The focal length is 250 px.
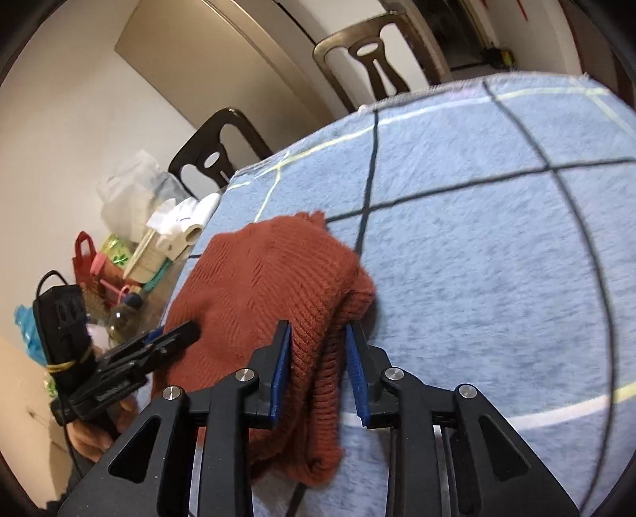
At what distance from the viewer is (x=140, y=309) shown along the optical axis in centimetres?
51.5

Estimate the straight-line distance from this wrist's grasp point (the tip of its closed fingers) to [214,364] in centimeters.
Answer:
8.6

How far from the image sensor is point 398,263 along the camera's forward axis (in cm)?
14.9

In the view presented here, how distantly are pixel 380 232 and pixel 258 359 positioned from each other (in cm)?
12.5

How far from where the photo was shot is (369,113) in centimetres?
28.9

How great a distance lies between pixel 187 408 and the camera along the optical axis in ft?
0.21

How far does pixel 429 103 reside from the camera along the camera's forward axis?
23.1 cm

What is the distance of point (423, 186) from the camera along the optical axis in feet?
0.56

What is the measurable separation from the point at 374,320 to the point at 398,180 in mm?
124

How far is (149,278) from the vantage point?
1.799 ft

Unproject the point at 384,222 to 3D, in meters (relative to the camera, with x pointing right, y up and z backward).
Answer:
(0.051, 0.034, -0.176)

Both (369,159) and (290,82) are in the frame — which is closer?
(369,159)

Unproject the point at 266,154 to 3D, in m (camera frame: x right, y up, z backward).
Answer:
(-0.149, 0.339, -0.670)

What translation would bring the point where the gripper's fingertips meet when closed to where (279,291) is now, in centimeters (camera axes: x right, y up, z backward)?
(-2.2, 2.3, -1.1)

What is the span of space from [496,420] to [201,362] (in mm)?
185

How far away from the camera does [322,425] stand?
0.336 ft

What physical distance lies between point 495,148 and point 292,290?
0.643 feet

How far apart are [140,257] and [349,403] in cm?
59.7

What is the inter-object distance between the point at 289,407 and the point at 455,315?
0.09m

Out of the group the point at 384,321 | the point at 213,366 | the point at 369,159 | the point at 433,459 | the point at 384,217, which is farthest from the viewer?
the point at 369,159

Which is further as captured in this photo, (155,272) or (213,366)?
(155,272)

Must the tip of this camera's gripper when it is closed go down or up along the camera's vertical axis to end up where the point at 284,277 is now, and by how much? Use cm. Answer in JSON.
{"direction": "up", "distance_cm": 3.1}

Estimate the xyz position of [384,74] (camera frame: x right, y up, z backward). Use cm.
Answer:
(24.8, 69.4, -64.9)

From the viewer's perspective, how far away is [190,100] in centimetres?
84.3

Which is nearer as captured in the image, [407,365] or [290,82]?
[407,365]

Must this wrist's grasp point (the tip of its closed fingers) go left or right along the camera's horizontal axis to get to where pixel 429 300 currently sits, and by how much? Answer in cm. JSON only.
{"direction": "right", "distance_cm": 6.1}

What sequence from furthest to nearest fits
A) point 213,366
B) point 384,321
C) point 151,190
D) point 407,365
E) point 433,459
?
point 151,190 → point 213,366 → point 384,321 → point 407,365 → point 433,459
